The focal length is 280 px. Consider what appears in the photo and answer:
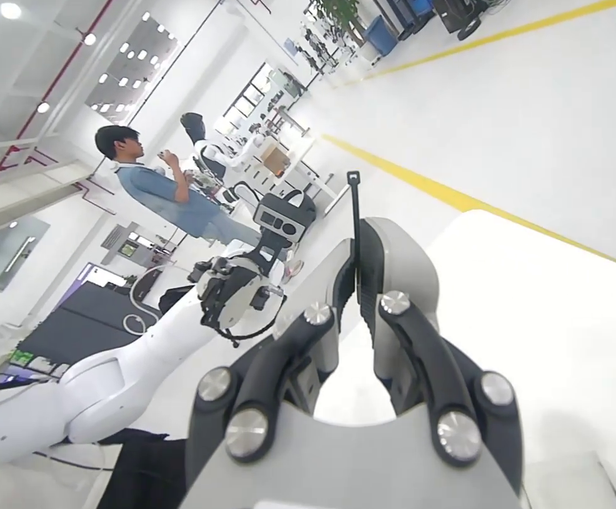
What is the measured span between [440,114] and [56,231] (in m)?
7.25

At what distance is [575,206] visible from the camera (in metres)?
0.94

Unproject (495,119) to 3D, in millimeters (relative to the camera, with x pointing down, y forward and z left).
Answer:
(-879, 1558, -1212)

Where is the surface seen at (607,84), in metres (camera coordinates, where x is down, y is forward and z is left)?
(-0.812, 1.049, -1.429)

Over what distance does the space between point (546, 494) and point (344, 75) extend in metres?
6.79

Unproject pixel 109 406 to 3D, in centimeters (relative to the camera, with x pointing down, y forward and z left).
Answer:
(22.7, 50.2, 29.3)

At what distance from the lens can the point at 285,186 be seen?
357.5 centimetres

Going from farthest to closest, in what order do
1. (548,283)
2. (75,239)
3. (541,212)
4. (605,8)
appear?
1. (75,239)
2. (605,8)
3. (541,212)
4. (548,283)

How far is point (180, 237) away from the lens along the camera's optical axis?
696.0 centimetres

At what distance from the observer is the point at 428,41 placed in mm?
3259

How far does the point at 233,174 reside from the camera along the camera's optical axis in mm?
2899

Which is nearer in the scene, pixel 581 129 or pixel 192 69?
pixel 581 129

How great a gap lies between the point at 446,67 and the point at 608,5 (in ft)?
4.50

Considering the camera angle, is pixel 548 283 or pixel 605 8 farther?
pixel 605 8

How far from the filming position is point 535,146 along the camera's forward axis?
3.996 feet

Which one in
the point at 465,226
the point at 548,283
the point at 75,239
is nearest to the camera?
the point at 548,283

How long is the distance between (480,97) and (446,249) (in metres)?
1.99

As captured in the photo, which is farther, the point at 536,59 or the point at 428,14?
the point at 428,14

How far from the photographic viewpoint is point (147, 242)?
6664 millimetres

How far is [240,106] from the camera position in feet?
20.47

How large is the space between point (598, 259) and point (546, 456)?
0.25m

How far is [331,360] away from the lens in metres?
0.09

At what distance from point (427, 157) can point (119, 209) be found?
6.82 metres
